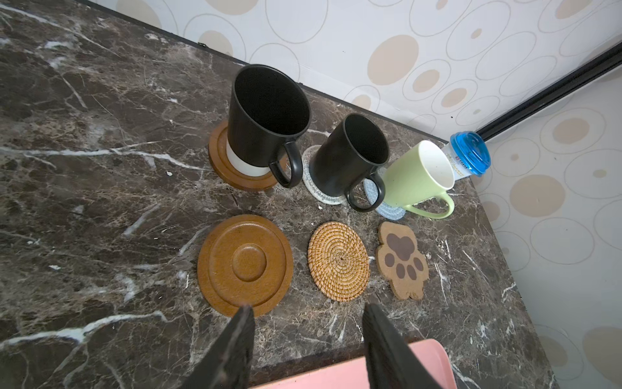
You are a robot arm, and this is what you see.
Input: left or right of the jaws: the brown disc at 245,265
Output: Left
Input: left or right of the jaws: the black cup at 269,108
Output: Left
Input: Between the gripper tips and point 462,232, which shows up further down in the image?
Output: The gripper tips
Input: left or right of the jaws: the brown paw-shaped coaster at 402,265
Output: Right
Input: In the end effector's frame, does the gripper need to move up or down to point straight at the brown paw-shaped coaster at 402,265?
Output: Down
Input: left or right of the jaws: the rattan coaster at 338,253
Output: Right
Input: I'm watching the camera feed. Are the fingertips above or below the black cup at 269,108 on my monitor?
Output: Below
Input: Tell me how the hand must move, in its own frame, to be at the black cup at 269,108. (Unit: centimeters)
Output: Left by 4.6 cm / up by 5.5 cm / forward by 23.3 cm
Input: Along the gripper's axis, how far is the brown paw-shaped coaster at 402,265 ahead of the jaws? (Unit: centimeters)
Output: 21.7 cm
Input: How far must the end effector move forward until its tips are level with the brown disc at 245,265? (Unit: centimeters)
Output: 13.2 cm
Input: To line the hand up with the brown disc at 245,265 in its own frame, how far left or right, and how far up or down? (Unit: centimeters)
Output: Left by 7.1 cm / down by 9.4 cm
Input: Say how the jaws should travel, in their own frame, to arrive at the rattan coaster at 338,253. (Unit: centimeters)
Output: Right by 4.7 cm / down by 12.8 cm / forward by 18.9 cm
